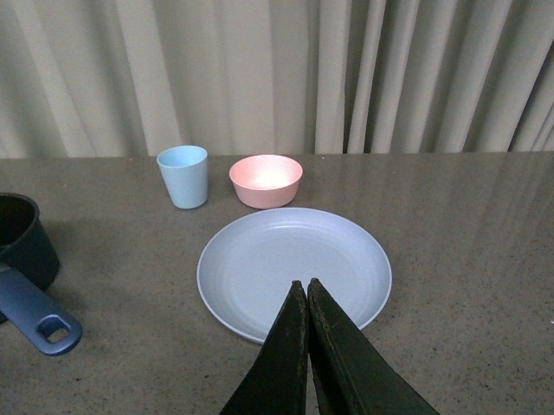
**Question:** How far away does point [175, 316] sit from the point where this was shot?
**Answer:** Approximately 0.375 m

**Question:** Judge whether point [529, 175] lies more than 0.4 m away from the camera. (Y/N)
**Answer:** Y

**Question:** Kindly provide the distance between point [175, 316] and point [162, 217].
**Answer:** Approximately 0.203 m

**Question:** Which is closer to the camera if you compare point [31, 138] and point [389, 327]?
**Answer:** Point [389, 327]

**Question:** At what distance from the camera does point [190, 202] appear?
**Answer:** Approximately 0.544 m

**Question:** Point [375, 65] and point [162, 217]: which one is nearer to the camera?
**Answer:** Point [162, 217]

